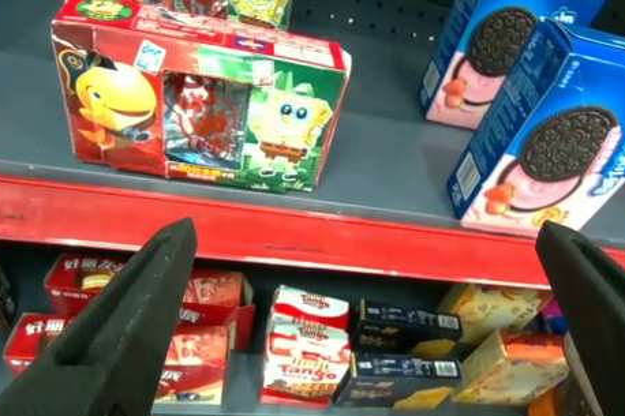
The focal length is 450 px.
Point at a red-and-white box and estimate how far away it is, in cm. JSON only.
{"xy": [307, 352], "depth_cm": 54.9}
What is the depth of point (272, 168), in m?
0.296
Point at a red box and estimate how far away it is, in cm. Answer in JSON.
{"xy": [217, 299], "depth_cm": 58.7}
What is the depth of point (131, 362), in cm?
8.2
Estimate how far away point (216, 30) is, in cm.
25.0
